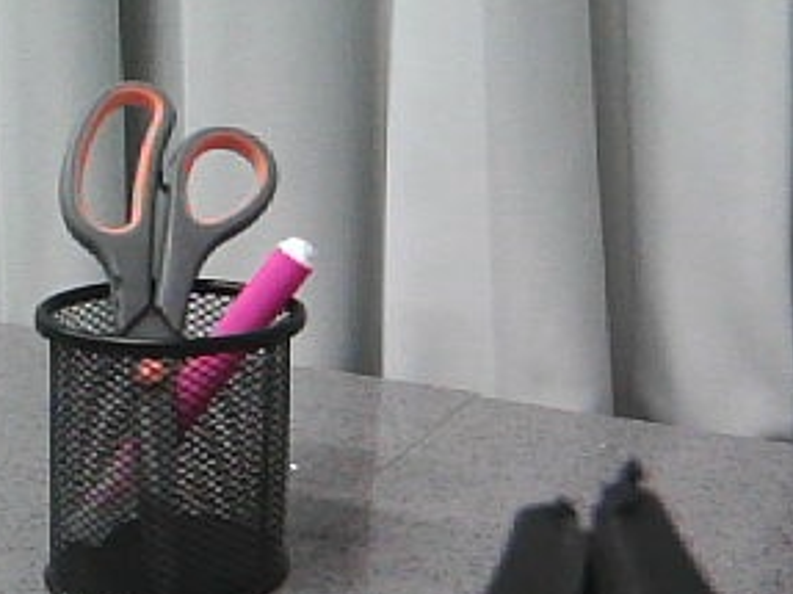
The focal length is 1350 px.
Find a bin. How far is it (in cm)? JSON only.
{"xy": [172, 457], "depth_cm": 45.3}
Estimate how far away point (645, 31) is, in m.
0.71
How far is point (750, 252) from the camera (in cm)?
70.7
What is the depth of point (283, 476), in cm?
48.7
